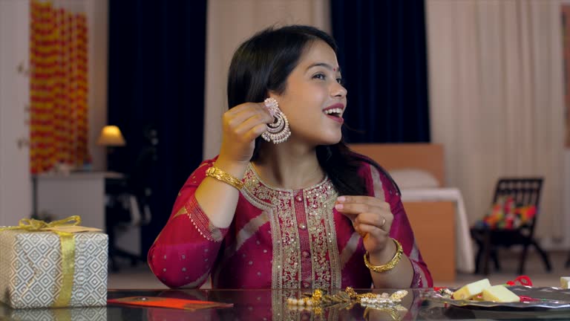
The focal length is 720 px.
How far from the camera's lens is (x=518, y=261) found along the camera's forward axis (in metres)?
5.96

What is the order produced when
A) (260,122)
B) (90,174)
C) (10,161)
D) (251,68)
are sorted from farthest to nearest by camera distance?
(90,174)
(10,161)
(251,68)
(260,122)

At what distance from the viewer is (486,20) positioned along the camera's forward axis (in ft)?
20.2

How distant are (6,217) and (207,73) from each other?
7.61 feet

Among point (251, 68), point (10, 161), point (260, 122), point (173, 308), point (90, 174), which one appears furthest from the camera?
point (90, 174)

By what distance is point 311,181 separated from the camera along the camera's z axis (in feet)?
4.83

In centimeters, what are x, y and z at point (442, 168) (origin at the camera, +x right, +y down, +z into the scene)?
(131, 6, 602)

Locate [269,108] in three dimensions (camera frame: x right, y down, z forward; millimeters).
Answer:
(-29, -95, 1339)

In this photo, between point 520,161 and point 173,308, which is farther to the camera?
point 520,161

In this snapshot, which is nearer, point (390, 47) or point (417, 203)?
point (417, 203)

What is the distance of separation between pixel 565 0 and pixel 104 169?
168 inches

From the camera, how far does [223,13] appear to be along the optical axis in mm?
6266

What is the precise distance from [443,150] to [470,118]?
42 cm

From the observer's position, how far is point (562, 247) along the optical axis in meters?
6.28

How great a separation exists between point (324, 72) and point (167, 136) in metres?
4.91

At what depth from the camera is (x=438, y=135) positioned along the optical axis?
243 inches

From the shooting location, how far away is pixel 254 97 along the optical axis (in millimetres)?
1455

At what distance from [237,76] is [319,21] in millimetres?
4855

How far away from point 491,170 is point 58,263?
5.62 metres

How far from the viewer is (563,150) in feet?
20.1

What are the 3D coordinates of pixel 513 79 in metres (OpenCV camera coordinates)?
(1.95, -0.69, 6.18)

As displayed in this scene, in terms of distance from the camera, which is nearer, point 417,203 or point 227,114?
point 227,114

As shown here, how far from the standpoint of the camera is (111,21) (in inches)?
251
